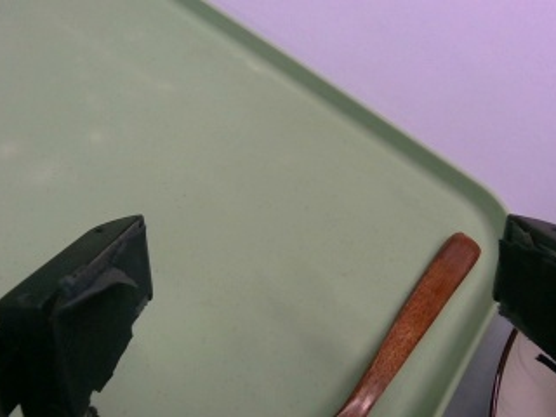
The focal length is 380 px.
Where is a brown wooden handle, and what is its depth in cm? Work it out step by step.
Location: (414, 327)
Edges: (395, 321), (422, 340)
Apparent size = √((422 - 395)² + (340 - 321)²) = 33 px
Actual size ≈ 1.4 cm
Depth = focal length · actual size / apparent size = 380 · 1.4 / 33 = 16.1 cm
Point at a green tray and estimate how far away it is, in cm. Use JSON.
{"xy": [183, 174], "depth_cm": 19.2}
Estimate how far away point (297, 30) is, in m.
0.257
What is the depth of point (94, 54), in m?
0.224
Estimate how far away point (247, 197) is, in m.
0.189
